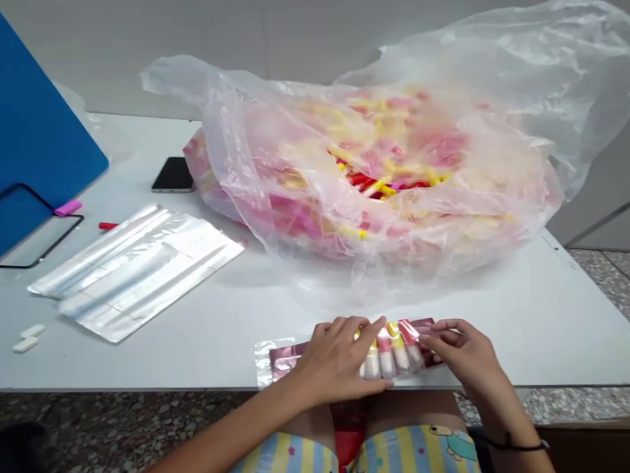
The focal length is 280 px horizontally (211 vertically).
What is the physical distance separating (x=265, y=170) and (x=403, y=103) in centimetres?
44.1

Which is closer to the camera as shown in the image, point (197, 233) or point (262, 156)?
point (262, 156)

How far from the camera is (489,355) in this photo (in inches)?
10.77

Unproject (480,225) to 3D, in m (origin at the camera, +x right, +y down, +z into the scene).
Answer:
(0.239, -0.021, 0.396)

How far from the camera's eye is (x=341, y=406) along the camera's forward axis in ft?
2.788

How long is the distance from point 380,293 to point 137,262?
1.152ft

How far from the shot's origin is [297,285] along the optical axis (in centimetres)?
42.1

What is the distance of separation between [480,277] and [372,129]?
419 mm

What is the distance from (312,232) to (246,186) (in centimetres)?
13.5

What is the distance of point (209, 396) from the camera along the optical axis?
837mm

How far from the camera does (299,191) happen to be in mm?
405

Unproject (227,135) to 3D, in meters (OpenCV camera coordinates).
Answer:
(-0.104, -0.158, 0.359)

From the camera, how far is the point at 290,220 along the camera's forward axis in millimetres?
398

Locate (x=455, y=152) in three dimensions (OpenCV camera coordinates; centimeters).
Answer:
(20.9, -16.4, 42.0)

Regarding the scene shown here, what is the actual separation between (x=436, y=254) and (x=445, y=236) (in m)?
0.035

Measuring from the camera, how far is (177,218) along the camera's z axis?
0.509 metres

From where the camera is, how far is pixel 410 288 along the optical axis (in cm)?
39.1

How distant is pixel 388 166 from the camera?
0.493m

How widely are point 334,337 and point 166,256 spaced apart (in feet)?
0.946
